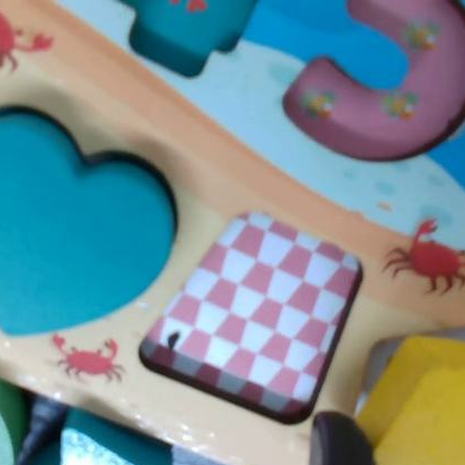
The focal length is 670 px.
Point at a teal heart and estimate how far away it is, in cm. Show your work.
Pixel: (52, 234)
Endpoints: (2, 329), (82, 156)
Apparent size = √((82 − 2)² + (329 − 156)²) = 191 px
Actual size ≈ 3.2 cm
Distance = focal length × actual size ÷ apparent size = 670 × 3.2 ÷ 191 = 11.2 cm
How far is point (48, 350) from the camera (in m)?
0.122
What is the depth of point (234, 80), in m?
0.105
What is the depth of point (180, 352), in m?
0.126
